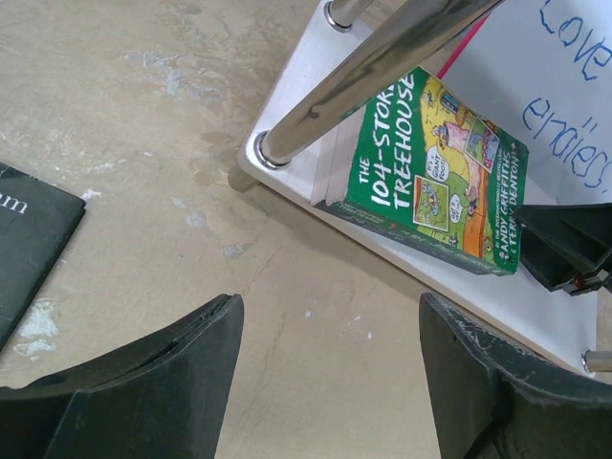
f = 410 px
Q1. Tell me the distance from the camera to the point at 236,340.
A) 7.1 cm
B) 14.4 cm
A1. B) 14.4 cm

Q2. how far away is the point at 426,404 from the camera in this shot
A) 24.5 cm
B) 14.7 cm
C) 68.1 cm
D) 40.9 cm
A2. D) 40.9 cm

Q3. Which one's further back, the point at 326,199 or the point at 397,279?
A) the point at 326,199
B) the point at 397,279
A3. B) the point at 397,279

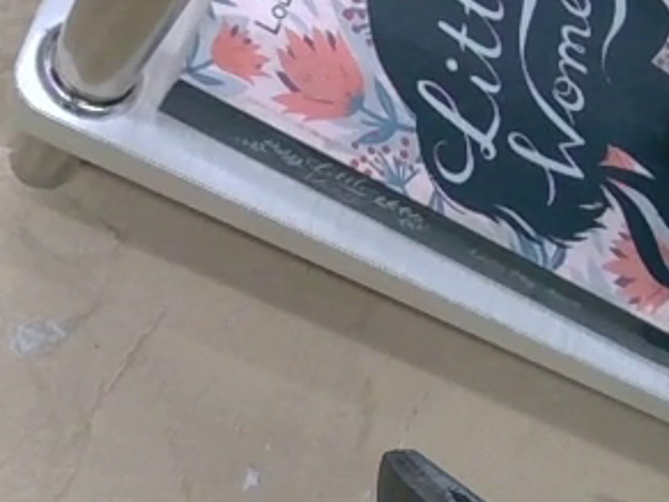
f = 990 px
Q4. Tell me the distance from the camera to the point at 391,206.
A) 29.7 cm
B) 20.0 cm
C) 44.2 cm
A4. A) 29.7 cm

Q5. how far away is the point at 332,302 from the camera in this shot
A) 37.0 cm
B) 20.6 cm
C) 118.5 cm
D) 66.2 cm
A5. A) 37.0 cm

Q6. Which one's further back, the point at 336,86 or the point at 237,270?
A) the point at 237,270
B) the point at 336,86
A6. A) the point at 237,270

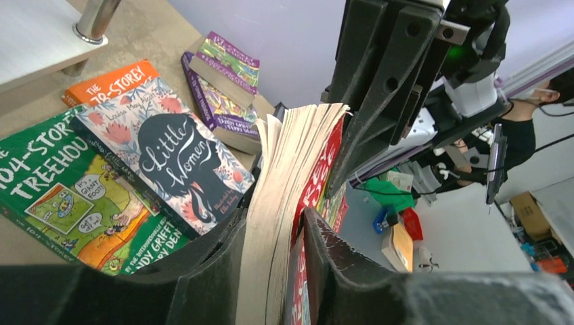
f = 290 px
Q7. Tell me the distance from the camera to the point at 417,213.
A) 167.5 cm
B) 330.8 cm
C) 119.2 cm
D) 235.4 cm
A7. B) 330.8 cm

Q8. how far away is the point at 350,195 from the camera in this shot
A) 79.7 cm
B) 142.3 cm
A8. A) 79.7 cm

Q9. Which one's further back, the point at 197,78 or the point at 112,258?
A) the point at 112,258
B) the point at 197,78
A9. B) the point at 197,78

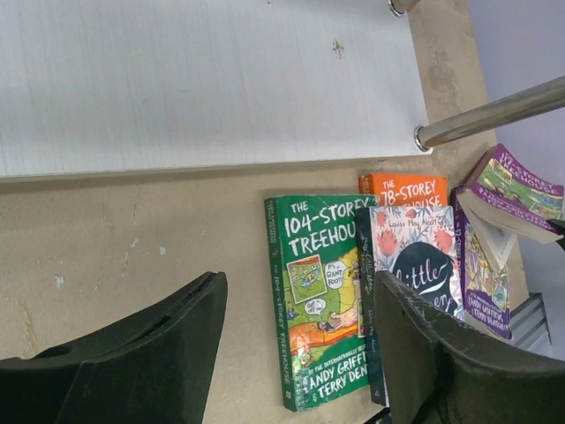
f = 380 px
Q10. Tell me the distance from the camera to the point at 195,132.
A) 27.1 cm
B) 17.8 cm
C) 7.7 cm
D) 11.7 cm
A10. A) 27.1 cm

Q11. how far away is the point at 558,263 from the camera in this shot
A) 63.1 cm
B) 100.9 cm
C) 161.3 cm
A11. A) 63.1 cm

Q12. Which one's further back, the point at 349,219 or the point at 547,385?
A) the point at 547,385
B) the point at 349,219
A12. B) the point at 349,219

